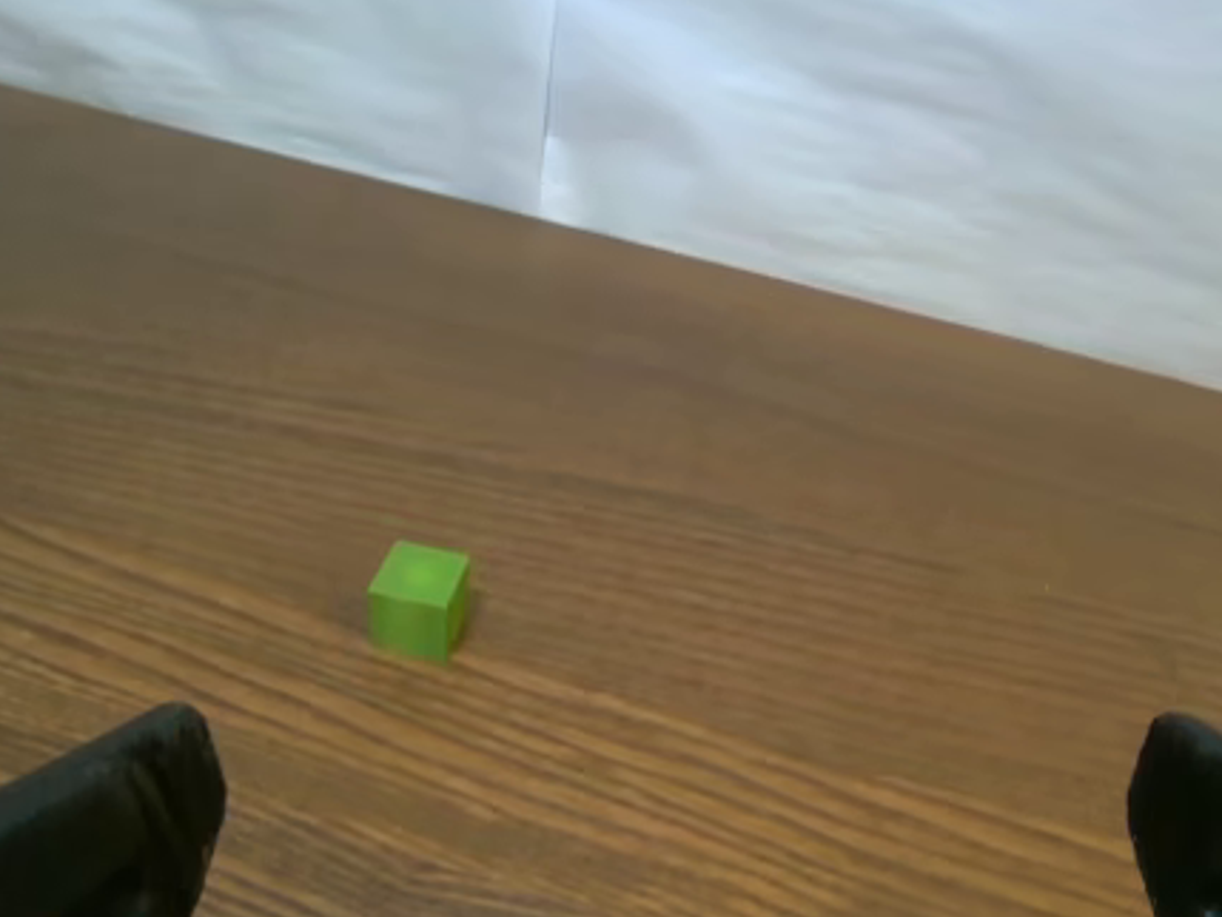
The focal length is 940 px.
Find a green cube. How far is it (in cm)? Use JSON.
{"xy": [420, 585], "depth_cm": 31.0}
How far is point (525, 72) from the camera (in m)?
0.595
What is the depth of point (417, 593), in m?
0.307
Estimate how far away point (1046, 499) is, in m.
0.457
